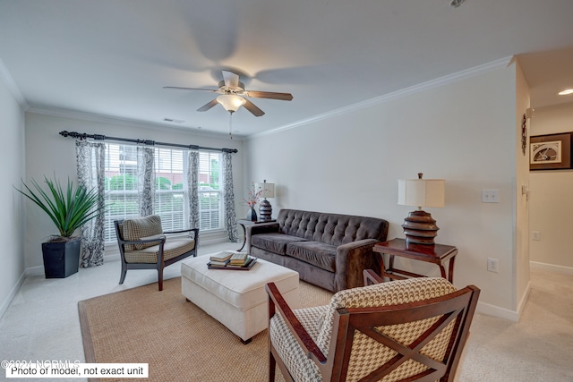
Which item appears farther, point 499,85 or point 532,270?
point 532,270

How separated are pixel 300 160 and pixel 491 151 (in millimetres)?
2748

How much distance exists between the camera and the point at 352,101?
3.47m

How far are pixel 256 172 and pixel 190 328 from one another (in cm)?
379

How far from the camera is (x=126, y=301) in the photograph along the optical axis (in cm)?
276

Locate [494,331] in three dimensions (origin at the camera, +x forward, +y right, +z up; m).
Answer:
(2.18, 1.83, -1.24)

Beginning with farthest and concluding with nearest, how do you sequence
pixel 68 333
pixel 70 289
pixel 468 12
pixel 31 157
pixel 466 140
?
pixel 31 157, pixel 70 289, pixel 466 140, pixel 68 333, pixel 468 12

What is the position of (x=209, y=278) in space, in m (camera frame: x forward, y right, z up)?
(2.31, -0.71, -0.82)

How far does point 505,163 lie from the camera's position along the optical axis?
237 cm

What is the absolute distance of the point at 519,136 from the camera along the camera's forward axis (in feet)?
7.93

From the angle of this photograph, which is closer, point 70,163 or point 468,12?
point 468,12

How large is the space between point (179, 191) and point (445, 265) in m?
4.67

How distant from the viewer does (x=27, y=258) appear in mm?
3584

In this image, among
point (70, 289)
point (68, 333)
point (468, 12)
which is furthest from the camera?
point (70, 289)

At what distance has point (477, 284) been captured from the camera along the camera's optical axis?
2.53m

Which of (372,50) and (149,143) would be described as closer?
(372,50)

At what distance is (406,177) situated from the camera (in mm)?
3072

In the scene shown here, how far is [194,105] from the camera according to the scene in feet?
11.6

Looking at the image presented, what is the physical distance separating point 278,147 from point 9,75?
3.68 metres

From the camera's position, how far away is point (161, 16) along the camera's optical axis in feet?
5.61

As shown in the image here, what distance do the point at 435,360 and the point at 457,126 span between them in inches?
95.9

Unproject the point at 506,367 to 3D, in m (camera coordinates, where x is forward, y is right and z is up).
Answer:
(1.76, 1.55, -1.25)

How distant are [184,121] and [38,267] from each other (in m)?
3.11
